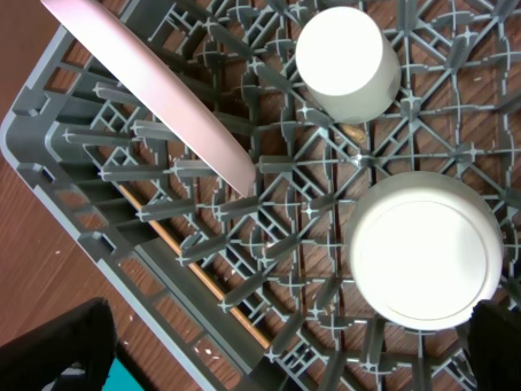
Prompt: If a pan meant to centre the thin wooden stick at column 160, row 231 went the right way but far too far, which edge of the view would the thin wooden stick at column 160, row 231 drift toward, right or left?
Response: right

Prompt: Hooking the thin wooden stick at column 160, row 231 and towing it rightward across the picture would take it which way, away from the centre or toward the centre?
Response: toward the centre

